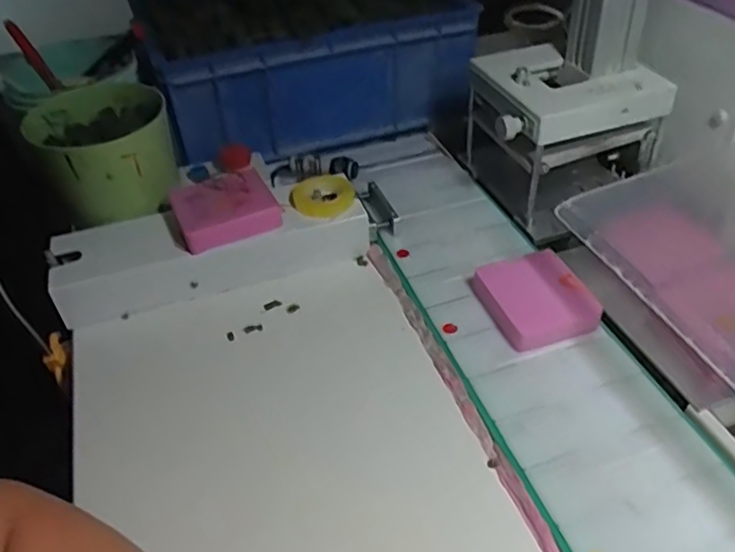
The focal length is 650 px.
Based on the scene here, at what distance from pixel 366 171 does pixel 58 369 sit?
342 millimetres

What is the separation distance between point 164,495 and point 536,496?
0.390 meters

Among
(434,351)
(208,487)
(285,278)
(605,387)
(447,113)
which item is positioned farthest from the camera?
(447,113)

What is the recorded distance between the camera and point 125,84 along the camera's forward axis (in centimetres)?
57.3

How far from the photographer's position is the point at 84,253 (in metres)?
0.530

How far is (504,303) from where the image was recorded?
48.0cm

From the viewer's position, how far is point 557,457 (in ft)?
1.318

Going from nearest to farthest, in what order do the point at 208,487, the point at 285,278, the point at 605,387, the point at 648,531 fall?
1. the point at 648,531
2. the point at 605,387
3. the point at 285,278
4. the point at 208,487

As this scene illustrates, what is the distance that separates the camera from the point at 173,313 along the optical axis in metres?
0.539

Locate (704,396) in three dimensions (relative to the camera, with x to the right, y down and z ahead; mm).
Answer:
(229, 82, 441)

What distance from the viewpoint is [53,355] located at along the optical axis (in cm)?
51.8

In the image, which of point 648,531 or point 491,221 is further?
point 491,221

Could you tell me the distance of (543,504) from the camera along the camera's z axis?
380 mm

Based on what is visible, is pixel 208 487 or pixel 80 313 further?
pixel 208 487

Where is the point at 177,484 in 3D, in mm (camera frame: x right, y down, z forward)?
(-183, 201, 627)

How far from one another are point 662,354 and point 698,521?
0.457 ft

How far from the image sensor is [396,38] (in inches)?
26.51

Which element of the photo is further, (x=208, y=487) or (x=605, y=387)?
(x=208, y=487)

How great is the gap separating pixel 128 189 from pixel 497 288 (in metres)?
0.313

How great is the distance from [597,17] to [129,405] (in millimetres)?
512

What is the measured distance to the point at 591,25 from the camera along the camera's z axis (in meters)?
0.542

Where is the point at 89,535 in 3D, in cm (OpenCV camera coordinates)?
(-13.2, 12.4, 31.0)

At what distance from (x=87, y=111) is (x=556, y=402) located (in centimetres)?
45.4
